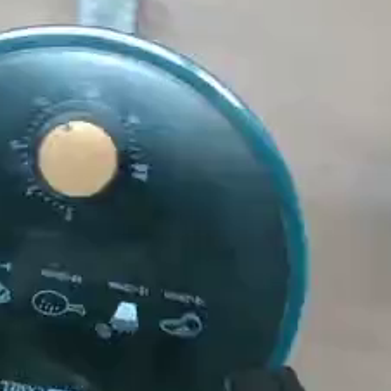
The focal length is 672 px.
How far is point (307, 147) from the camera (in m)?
0.54
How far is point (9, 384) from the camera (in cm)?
29.4
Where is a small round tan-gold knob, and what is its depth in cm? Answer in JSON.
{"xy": [76, 158], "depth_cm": 26.0}
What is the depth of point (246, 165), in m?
0.28
